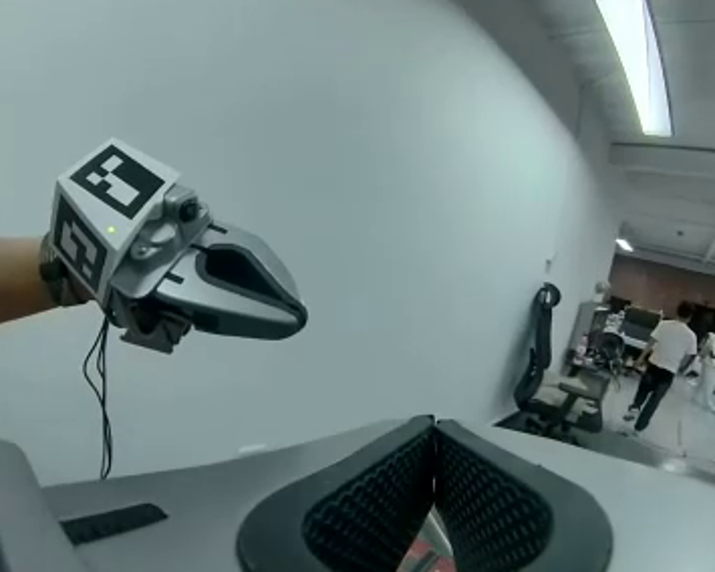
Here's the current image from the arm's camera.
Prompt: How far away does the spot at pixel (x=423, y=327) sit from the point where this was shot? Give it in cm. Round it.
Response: Roughly 125 cm.

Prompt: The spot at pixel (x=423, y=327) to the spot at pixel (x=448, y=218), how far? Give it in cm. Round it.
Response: ~47 cm

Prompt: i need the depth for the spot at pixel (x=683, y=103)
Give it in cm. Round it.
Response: Estimated at 106 cm.

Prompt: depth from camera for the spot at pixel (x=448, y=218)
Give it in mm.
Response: That's 1159 mm.

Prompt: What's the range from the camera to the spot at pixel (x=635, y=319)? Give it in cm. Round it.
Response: Roughly 386 cm.

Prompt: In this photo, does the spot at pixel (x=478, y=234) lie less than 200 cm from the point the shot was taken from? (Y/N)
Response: Y.

